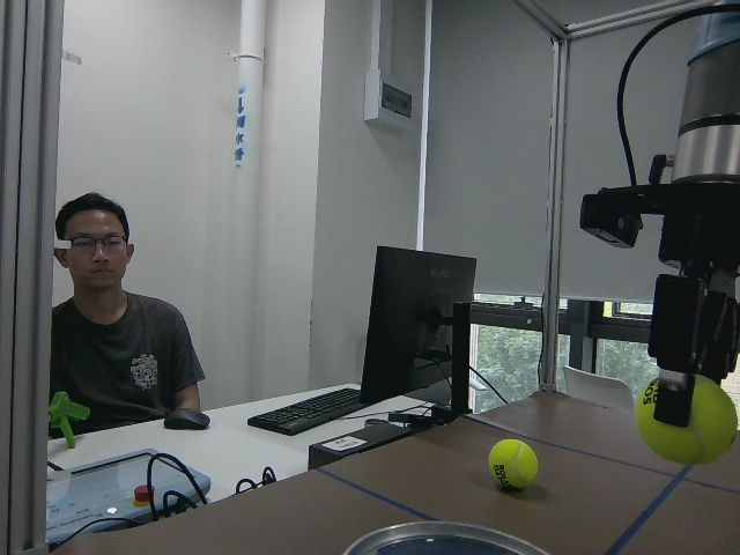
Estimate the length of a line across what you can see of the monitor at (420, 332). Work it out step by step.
Real span ≈ 31.5 cm
Opposite edges: (414, 390), (430, 252)
Apparent span = sqrt((430 - 414)^2 + (390 - 252)^2) = 139 px
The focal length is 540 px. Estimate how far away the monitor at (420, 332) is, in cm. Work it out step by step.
Distance from the camera = focal length * real span / apparent span = 540 * 31.5 / 139 = 122.4 cm
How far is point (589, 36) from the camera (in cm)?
141.9
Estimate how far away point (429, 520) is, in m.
0.635
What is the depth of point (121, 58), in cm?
230.6
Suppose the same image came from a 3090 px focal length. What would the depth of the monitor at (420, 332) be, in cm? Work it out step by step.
Distance from the camera = focal length * real span / apparent span = 3090 * 31.5 / 139 = 700.3 cm
